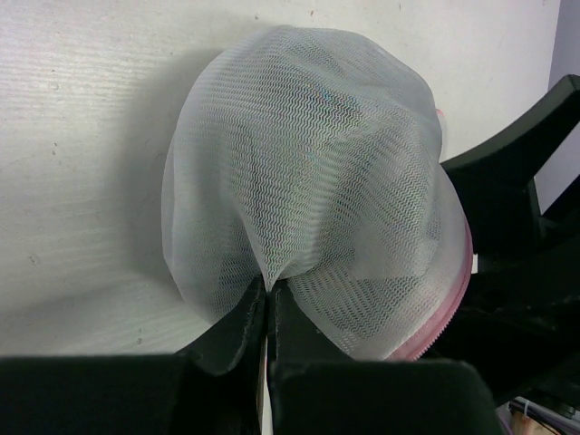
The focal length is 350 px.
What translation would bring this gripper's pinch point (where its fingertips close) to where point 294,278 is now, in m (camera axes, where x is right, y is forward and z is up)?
(0.008, -0.020, 0.003)

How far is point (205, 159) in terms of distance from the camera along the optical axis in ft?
0.443

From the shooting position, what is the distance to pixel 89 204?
151mm

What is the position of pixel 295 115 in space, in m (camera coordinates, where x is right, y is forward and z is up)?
(0.000, 0.123, 0.036)

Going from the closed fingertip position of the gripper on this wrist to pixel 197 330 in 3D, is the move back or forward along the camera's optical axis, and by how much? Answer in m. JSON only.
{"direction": "forward", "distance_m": 0.049}

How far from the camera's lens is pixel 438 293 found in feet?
0.416

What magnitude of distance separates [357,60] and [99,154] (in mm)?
115

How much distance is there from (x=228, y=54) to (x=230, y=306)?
0.104 metres

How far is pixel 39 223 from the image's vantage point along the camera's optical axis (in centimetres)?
14.0

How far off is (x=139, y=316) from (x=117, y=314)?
0.011 meters

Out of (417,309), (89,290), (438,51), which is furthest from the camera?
(438,51)

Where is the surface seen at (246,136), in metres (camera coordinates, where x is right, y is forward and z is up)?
(-0.017, 0.125, 0.030)

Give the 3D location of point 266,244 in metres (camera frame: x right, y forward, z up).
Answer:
(-0.010, 0.124, -0.008)

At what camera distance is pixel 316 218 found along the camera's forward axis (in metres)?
0.125

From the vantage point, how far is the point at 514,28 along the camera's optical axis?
43.7 centimetres

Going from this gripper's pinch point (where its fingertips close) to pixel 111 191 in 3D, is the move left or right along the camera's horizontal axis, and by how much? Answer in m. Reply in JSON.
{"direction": "left", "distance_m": 0.074}

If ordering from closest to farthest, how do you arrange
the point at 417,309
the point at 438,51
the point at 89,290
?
the point at 417,309 → the point at 89,290 → the point at 438,51

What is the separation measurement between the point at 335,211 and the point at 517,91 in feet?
1.610

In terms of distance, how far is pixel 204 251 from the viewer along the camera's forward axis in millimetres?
143

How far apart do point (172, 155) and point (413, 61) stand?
23.9 cm

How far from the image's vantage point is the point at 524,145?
15.7 centimetres

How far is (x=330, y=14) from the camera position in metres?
0.227

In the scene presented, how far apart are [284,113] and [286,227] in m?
0.040

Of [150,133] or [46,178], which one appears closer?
[46,178]

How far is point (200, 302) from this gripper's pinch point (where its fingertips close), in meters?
0.034

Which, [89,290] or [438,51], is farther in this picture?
[438,51]

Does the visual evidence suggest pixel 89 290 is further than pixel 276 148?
Yes
